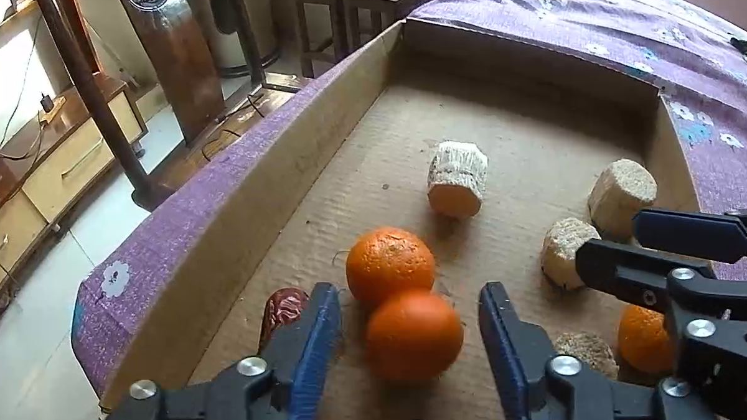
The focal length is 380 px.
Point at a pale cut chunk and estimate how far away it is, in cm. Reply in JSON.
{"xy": [457, 175], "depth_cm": 17.1}
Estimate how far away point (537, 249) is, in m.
0.178
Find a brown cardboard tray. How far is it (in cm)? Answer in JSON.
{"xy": [550, 116], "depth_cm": 25.2}
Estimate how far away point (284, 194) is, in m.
0.181
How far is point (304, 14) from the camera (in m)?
1.437
